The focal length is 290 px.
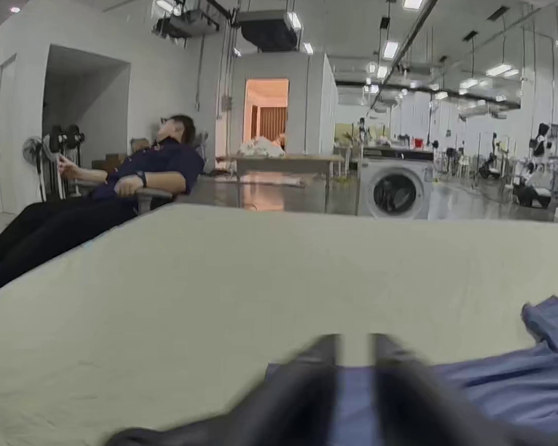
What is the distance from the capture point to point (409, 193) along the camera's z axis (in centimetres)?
216.0

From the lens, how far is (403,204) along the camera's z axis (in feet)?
7.245

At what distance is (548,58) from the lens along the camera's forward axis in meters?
4.080

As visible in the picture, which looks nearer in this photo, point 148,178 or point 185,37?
point 148,178

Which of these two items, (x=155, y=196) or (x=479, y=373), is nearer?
(x=479, y=373)

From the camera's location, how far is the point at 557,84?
13.696 ft

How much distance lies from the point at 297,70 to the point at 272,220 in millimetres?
6634

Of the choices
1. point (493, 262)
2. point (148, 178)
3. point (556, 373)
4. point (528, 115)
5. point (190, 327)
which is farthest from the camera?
point (528, 115)

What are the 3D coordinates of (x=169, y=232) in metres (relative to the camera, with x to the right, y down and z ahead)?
(-0.371, 0.035, 0.946)

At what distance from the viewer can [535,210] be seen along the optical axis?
11.379 feet

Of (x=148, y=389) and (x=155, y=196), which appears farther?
(x=155, y=196)

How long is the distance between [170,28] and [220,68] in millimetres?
1613

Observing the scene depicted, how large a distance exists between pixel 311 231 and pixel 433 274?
0.449 meters

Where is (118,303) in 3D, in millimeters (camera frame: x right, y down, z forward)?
(-334, 161, 532)

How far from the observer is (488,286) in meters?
0.536

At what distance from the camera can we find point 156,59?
5224 mm

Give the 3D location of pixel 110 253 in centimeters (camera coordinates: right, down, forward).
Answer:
(-49.1, 8.8, 76.1)

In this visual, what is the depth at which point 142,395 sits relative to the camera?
32.5 centimetres

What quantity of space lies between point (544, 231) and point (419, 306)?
3.022 ft

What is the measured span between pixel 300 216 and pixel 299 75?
6518 millimetres

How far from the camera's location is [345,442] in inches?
10.21

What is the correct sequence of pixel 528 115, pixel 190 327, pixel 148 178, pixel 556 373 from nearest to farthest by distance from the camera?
1. pixel 556 373
2. pixel 190 327
3. pixel 148 178
4. pixel 528 115

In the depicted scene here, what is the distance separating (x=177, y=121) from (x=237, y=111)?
581.7cm
